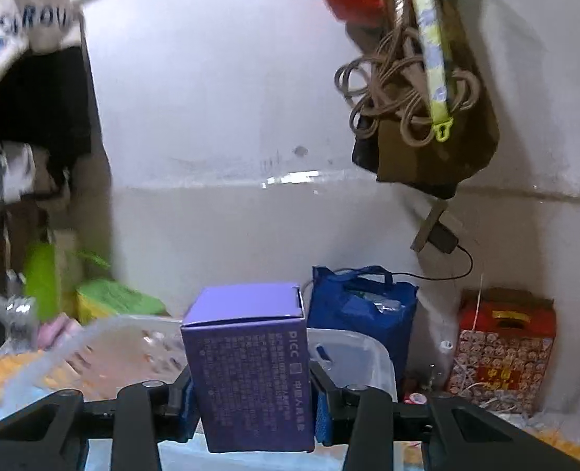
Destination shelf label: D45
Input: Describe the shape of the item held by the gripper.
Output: A rectangular box
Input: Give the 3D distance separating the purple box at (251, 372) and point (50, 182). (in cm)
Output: 124.3 centimetres
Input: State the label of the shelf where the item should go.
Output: The item should go to shelf D45.
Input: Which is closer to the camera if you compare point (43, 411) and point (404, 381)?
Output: point (43, 411)
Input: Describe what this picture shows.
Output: A black gripper holds up a purple box in front of a white bin, with a blue bag, a red patterned bag and a hanging coil of cord against a pale wall behind.
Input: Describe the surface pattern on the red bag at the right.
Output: It has a busy printed pattern in light and dark colours over red.
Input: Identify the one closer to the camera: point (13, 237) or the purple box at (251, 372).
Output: the purple box at (251, 372)
